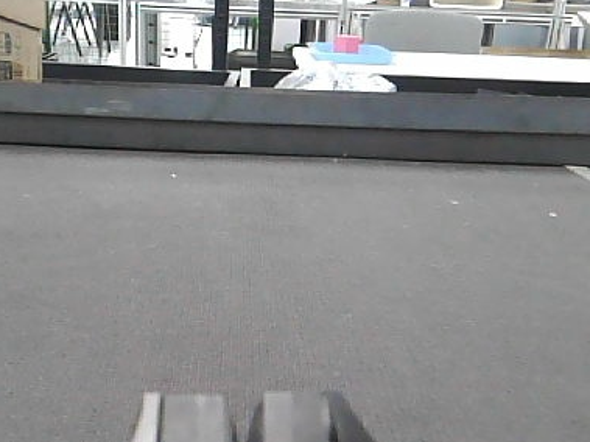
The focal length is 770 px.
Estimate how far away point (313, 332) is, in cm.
51.2
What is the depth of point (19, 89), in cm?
92.3
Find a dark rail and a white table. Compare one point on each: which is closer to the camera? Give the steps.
Dark rail: pixel (242, 117), depth ~ 93.2 cm
White table: pixel (491, 64), depth ~ 216.6 cm
Comparison: 93.2 < 216.6
Closer: dark rail
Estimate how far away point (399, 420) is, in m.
0.42
